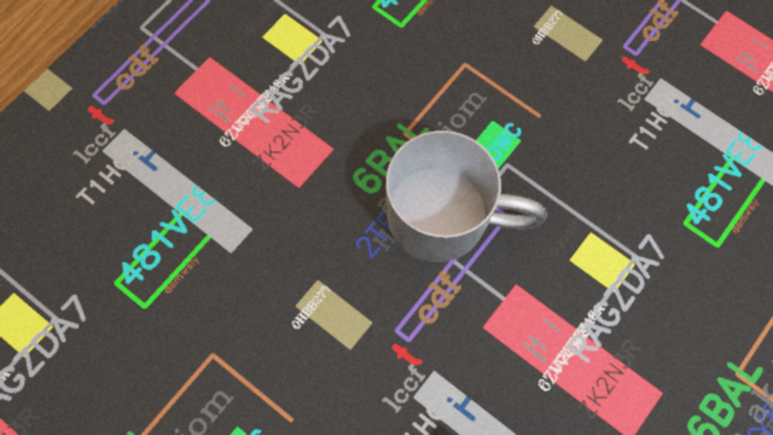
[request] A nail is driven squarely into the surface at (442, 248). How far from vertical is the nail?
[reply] about 88°
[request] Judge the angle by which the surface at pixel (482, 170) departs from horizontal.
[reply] about 88°
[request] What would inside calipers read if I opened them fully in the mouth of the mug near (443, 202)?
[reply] about 74 mm
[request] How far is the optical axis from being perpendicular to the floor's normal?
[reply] about 70°
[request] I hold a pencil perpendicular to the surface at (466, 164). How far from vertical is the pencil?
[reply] about 87°
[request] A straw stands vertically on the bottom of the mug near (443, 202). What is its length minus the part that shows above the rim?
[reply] about 58 mm
